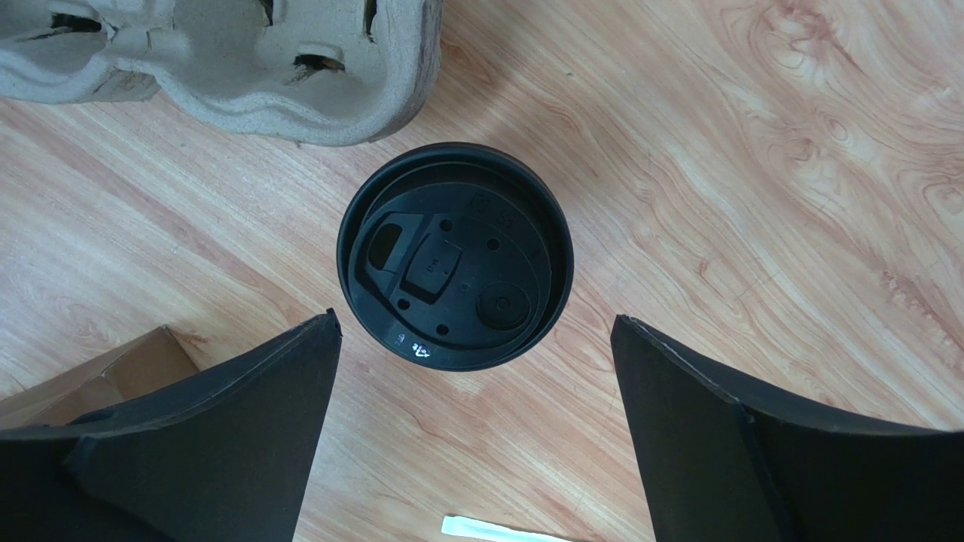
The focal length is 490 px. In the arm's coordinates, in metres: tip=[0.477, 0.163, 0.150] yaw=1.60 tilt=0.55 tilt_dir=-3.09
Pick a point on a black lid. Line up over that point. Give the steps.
Black lid: at (453, 235)
Spot straight below the gripper: (476, 295)
Offset right in the image ≈ -0.007 m
Offset up in the image ≈ 0.022 m
Image right, in the arm's axes = (cos(yaw), sin(yaw)) = (cos(1.60), sin(1.60)) = (-0.029, 1.000)
Image up, in the arm's axes = (-sin(yaw), cos(yaw)) = (-1.000, -0.029)
Move = offset right · image right + offset up · image up = -0.007 · (-0.029, 1.000) + 0.022 · (-1.000, -0.029) = (-0.022, -0.008) m
New position = tip + move = (0.477, 0.163) + (-0.022, -0.008) = (0.455, 0.155) m
Length of the move = √((-0.022)² + (-0.008)²) = 0.023 m
Lined up to begin with (within 0.02 m)? 0.023 ≥ 0.02, so no
